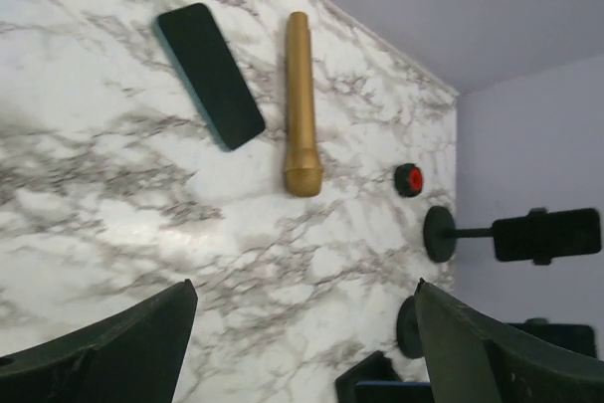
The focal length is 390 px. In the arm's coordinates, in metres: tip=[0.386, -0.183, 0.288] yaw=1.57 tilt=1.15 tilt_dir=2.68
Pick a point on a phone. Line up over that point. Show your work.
Phone: at (189, 34)
Where the gripper would land: (98, 282)
Gap right in the picture ≈ 0.070 m
Gap up in the picture ≈ 0.253 m
Picture right, in the arm's axes = (cos(yaw), sin(yaw)) = (cos(1.57), sin(1.57)) = (0.001, 1.000)
Picture up, in the arm's axes = (-sin(yaw), cos(yaw)) = (-1.000, 0.001)
Move = gap right · picture right + gap up · picture up = 0.070 · (0.001, 1.000) + 0.253 · (-1.000, 0.001) = (-0.253, 0.070) m
Target = tip + move = (0.386, -0.183) + (-0.253, 0.070) = (0.133, -0.113) m
Length of the move = √((-0.253)² + 0.070²) = 0.263 m
Already lined up (within 0.02 m)? 0.263 ≥ 0.02, so no
